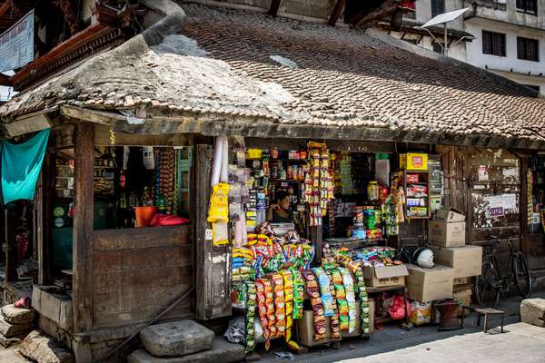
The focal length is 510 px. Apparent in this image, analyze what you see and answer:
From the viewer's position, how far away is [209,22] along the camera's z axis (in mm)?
10938

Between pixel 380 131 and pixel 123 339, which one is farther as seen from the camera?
pixel 380 131

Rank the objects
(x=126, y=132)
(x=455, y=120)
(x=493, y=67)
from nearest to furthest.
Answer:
(x=126, y=132)
(x=455, y=120)
(x=493, y=67)

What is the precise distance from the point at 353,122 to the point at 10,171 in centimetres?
575

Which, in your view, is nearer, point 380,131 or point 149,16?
point 380,131

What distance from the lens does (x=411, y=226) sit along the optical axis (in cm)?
1013

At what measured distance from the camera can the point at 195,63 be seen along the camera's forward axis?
8.29m

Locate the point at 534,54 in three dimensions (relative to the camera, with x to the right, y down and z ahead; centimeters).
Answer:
(1539, -744, 2992)

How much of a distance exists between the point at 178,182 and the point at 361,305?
11.7ft

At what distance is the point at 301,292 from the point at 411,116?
147 inches

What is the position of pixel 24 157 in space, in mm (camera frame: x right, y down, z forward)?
(-3939, -383, 8109)

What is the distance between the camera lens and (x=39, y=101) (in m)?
6.76

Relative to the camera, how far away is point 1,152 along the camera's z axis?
30.7ft

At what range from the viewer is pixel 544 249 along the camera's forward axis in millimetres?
12266

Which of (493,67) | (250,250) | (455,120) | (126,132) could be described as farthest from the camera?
(493,67)

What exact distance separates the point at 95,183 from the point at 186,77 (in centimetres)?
411

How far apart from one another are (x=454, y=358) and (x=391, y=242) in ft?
10.9

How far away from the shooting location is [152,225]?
774 cm

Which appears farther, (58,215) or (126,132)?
(58,215)

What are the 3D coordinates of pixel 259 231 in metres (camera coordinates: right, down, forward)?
(-0.22, 0.85, 8.55)

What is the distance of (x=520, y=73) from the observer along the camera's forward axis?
92.4 feet

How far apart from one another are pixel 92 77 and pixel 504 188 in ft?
29.6

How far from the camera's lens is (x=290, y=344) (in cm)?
777
